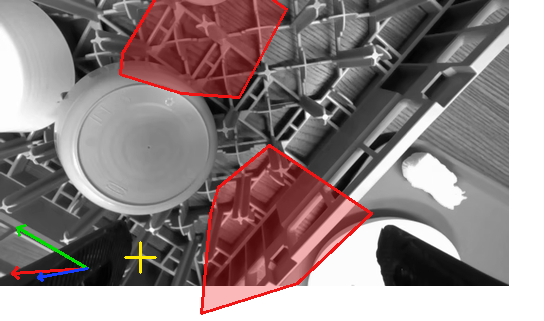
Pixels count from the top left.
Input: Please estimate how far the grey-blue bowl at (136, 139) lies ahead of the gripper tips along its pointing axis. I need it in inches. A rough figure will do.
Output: 3
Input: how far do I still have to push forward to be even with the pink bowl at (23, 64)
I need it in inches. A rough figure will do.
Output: 5
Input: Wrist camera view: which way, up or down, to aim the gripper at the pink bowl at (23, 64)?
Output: up
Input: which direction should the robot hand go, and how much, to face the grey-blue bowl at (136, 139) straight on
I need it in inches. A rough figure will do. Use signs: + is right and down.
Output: (-3, 0)
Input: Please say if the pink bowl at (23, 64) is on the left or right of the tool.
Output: left
